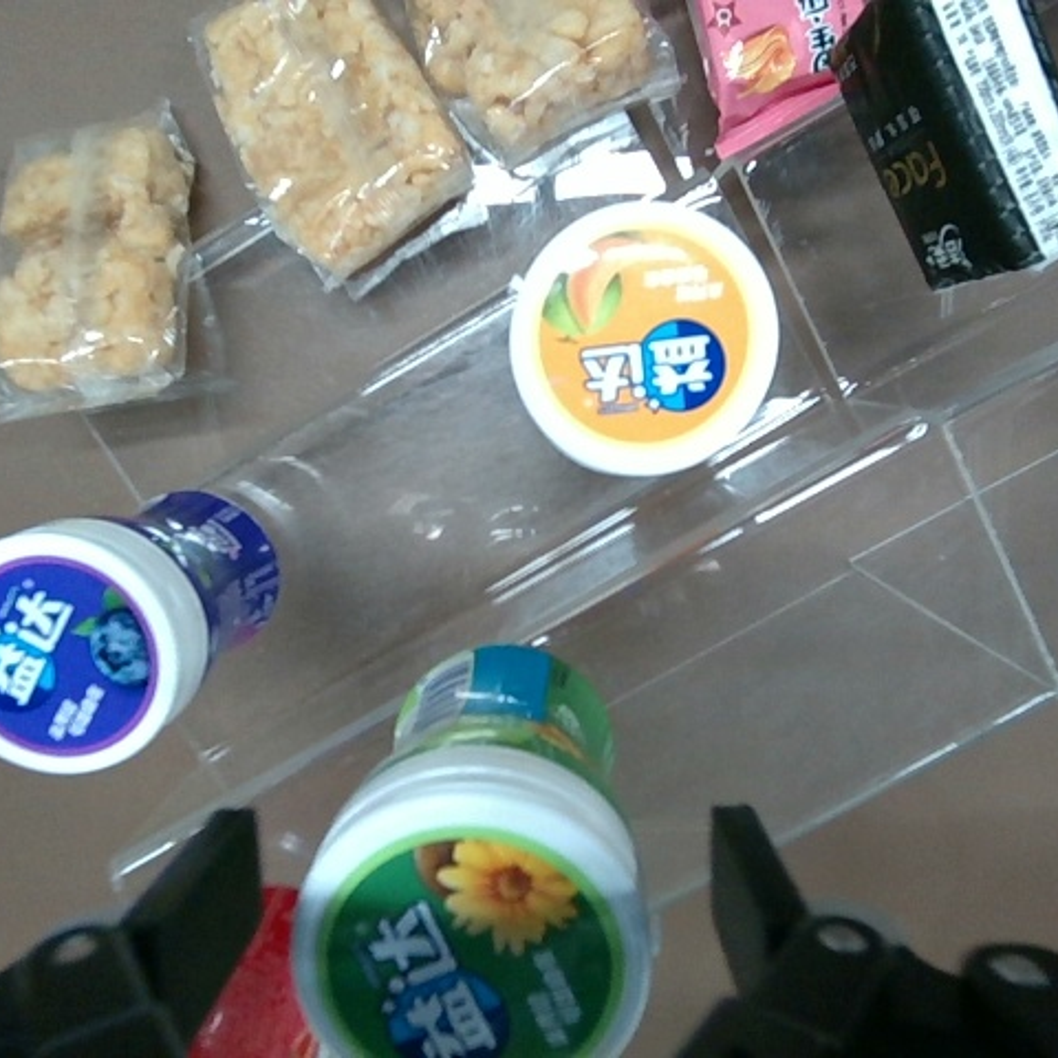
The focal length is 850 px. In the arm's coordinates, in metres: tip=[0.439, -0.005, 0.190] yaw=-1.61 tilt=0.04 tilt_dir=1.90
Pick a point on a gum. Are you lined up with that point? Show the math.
Gum: pixel (477, 922)
Spot straight below the gripper: (491, 822)
Offset right in the picture ≈ 0.001 m
Offset up in the picture ≈ 0.001 m
Picture right, in the arm's axes = (cos(yaw), sin(yaw)) = (cos(-1.61), sin(-1.61)) = (-0.039, -0.999)
Picture up, in the arm's axes = (-sin(yaw), cos(yaw)) = (0.999, -0.039)
Move = offset right * picture right + offset up * picture up = 0.001 * (-0.039, -0.999) + 0.001 * (0.999, -0.039) = (0.001, -0.001) m
Target = tip + move = (0.439, -0.005) + (0.001, -0.001) = (0.440, -0.006) m
Distance to move = sqrt(0.001^2 + (-0.001)^2) = 0.001 m
Lined up (within 0.02 m)? 0.001 < 0.02, so yes
